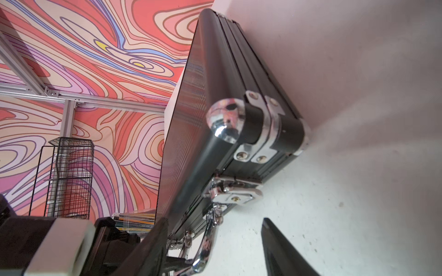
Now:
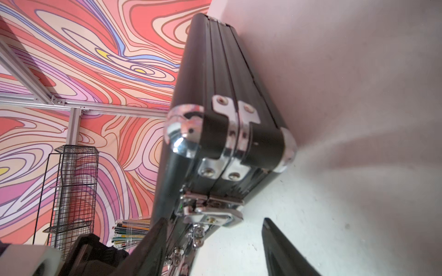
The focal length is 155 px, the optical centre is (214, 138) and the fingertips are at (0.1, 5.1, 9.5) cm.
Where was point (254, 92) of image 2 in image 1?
[271, 88]
